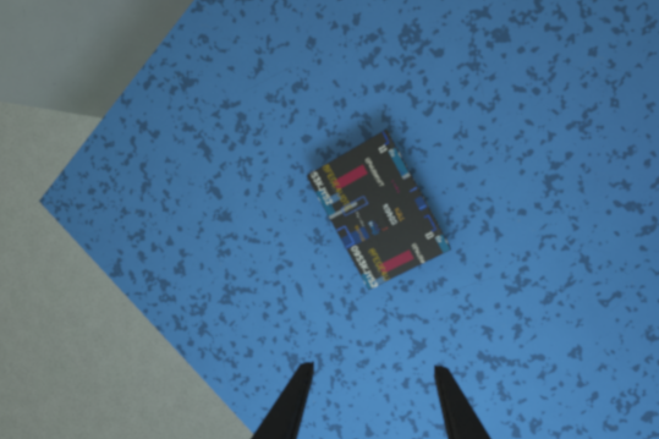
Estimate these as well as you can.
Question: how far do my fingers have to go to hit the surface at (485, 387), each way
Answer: right: 115 mm / down: 189 mm / forward: 215 mm

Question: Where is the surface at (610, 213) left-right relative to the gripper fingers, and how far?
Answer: right: 222 mm

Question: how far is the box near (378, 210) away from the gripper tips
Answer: approximately 227 mm

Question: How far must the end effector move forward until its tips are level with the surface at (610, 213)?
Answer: approximately 224 mm

